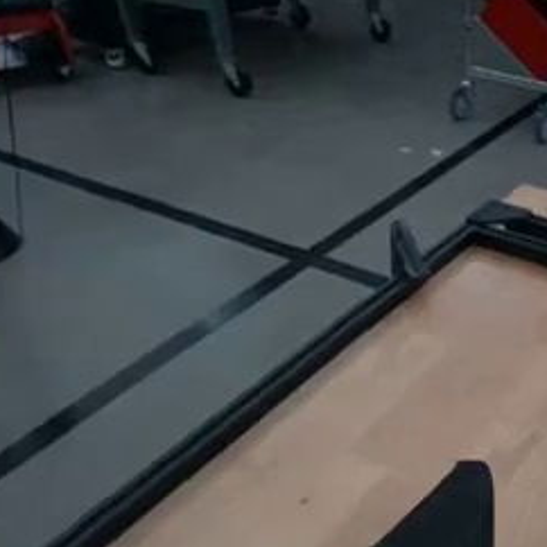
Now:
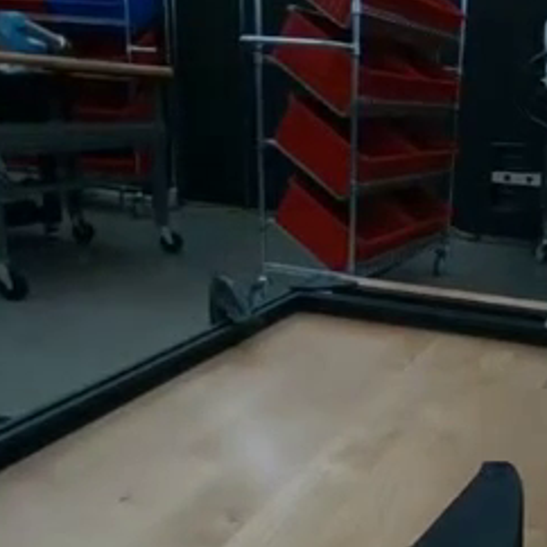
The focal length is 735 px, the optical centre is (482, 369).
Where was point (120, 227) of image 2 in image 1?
[333, 9]
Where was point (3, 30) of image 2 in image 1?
out of view
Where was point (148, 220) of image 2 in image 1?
[359, 0]
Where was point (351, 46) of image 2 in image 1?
out of view
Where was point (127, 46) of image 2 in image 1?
out of view
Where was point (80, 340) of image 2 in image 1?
[297, 145]
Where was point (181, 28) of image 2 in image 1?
out of view
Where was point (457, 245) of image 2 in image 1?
out of view
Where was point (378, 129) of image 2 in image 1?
out of view
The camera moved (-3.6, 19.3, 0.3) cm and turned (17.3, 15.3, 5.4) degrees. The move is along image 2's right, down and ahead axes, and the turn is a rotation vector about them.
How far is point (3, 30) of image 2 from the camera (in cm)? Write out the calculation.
Match in image 1: out of view, so can't triangulate
Depth ≈ 354.1 cm
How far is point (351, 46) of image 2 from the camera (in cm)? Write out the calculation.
Match in image 1: out of view, so can't triangulate
Depth ≈ 283.3 cm
